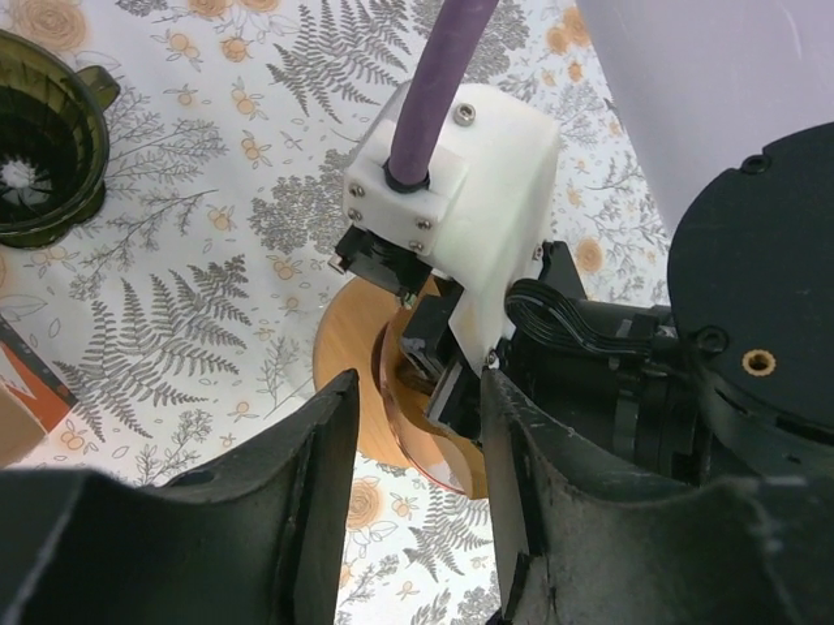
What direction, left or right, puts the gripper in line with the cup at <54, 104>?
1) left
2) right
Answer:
1
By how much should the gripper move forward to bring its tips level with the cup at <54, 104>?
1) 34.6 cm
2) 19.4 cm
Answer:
2
